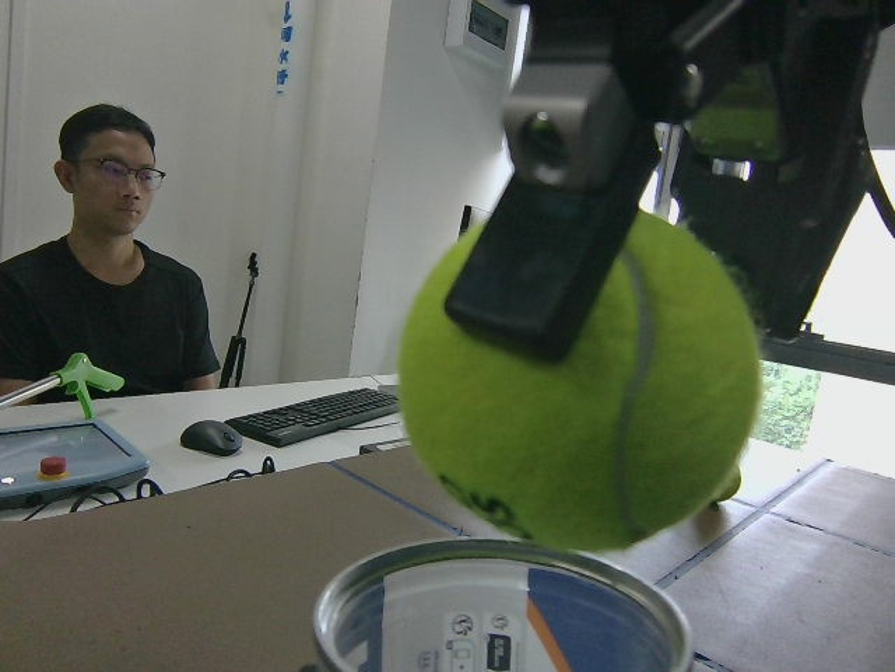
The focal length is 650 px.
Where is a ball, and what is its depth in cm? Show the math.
Position in the image: (595, 448)
Edges: (403, 406), (759, 365)
Apparent size = sqrt((759 - 403)^2 + (406 - 365)^2) = 358 px
Physical size: about 6.1 cm
Depth = focal length * physical size / apparent size = 650 * 6.1 / 358 = 11.1 cm
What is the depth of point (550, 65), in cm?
9.8
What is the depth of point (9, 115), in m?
2.09
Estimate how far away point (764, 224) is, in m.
0.16
